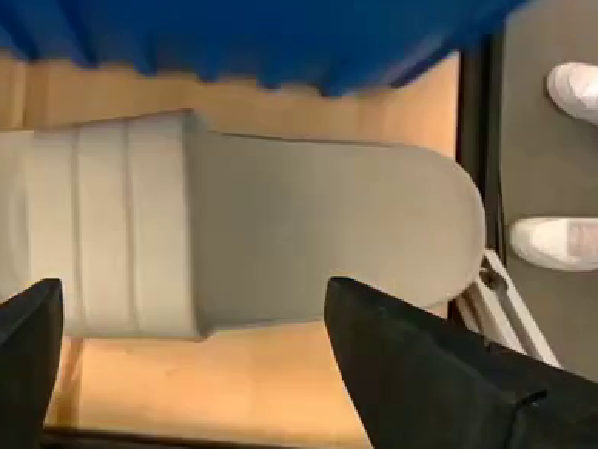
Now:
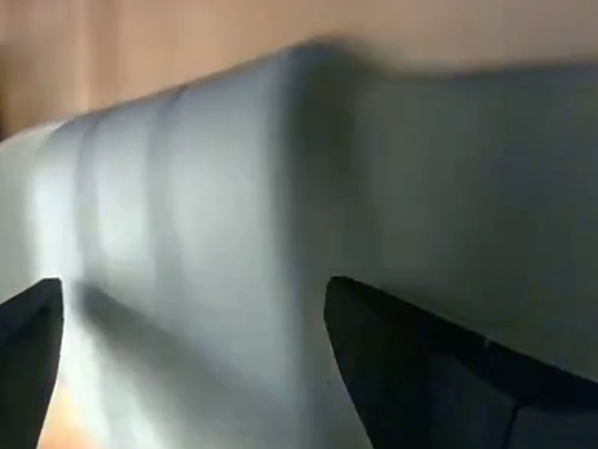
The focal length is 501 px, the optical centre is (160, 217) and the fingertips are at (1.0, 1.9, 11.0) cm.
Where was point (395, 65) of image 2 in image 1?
[208, 127]
